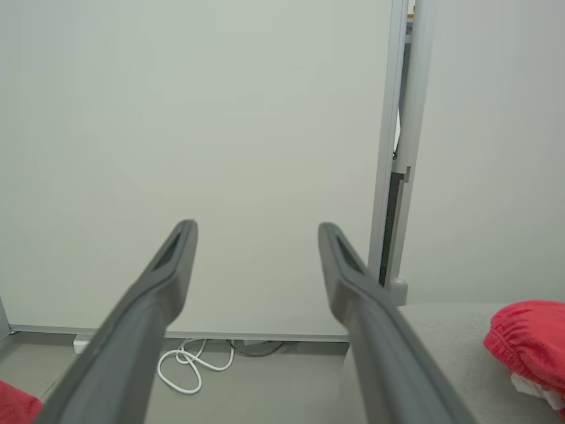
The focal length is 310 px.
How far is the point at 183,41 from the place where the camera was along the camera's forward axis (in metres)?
0.582

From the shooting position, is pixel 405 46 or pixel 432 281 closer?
pixel 405 46

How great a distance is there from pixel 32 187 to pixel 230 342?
0.635 m

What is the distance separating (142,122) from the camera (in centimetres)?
62.5

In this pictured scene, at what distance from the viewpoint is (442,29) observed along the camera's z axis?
579mm

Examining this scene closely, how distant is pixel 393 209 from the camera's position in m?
0.699

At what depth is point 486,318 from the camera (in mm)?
414

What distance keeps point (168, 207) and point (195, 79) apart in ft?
0.916

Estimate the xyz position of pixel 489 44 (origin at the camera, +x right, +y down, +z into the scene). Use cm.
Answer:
(38.5, -31.2, 58.5)

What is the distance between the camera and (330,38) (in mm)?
585

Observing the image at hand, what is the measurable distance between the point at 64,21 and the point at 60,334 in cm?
84.4

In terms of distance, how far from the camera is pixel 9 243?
2.312 ft

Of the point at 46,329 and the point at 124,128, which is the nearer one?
the point at 124,128

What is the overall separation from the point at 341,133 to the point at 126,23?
0.474m

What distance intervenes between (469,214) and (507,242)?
0.119 meters

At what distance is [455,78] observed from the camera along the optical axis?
60.6cm

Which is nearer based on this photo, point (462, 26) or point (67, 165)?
point (462, 26)

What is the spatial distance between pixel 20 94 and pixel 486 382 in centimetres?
91.7

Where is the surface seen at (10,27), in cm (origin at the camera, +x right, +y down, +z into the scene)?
(-55.2, -37.7, 56.4)

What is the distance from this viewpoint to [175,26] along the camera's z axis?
0.573 metres

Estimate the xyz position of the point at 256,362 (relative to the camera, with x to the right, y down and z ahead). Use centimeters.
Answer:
(-7.0, 39.9, 80.5)
